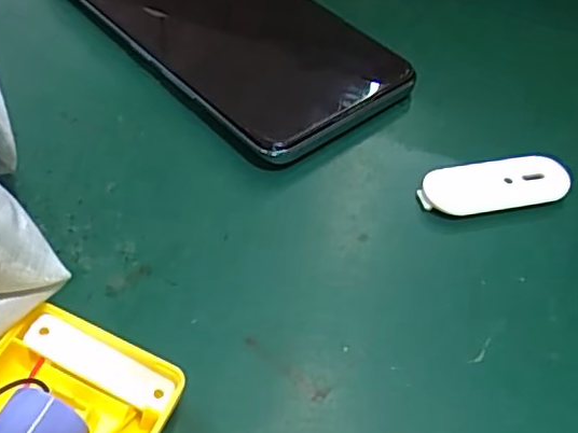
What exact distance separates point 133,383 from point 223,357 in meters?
0.027

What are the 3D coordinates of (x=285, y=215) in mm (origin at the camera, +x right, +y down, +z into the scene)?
(-1, 0, 206)

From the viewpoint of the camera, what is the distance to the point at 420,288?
19.1 cm

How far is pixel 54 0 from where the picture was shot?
0.270m

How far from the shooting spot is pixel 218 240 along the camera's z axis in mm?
196

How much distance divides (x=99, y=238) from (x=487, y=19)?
0.200m

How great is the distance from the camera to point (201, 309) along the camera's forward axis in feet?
0.593

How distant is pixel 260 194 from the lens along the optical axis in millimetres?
210

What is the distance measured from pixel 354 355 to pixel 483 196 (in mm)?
73

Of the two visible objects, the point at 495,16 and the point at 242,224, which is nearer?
the point at 242,224

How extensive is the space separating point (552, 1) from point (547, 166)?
0.406 feet

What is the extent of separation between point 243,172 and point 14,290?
0.302ft

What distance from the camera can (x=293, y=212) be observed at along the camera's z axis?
20.7 centimetres

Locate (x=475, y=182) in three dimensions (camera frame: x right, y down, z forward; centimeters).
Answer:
(6.1, -1.1, 21.5)

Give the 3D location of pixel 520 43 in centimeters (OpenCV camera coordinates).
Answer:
(10.0, -7.5, 28.5)

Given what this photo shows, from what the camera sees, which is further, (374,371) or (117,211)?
(117,211)

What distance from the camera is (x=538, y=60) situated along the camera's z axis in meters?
0.283

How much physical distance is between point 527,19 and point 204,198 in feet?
0.586

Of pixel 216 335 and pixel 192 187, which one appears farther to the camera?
pixel 192 187

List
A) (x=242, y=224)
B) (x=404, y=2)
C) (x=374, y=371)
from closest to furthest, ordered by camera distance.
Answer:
(x=374, y=371), (x=242, y=224), (x=404, y=2)

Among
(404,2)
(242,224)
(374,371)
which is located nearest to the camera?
(374,371)

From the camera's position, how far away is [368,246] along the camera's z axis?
201 millimetres

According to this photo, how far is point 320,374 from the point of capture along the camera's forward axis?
17.2 centimetres
